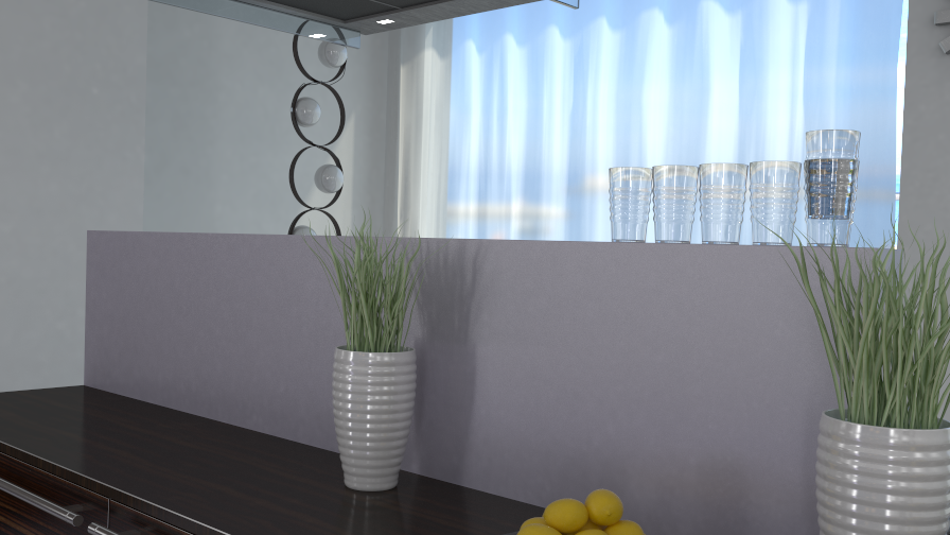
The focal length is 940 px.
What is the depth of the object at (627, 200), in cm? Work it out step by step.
Endpoints: (630, 167), (630, 242)
Actual span: about 12.1 cm
Span in the image = 242 - 167 = 75 px
Depth = focal length * actual span / span in the image = 940 * 12.1 / 75 = 151.7 cm
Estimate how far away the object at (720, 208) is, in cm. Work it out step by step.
Endpoints: (723, 162), (723, 244)
Actual span: about 12.2 cm
Span in the image = 244 - 162 = 82 px
Depth = focal length * actual span / span in the image = 940 * 12.2 / 82 = 139.9 cm
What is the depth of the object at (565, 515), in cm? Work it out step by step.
Endpoints: (543, 515), (588, 516)
Actual span: about 6.1 cm
Span in the image = sqrt((588 - 543)^2 + (516 - 515)^2) = 45 px
Depth = focal length * actual span / span in the image = 940 * 6.1 / 45 = 127.4 cm
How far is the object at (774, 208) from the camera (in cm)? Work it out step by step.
Endpoints: (774, 160), (774, 245)
Actual span: about 12.1 cm
Span in the image = 245 - 160 = 85 px
Depth = focal length * actual span / span in the image = 940 * 12.1 / 85 = 133.8 cm
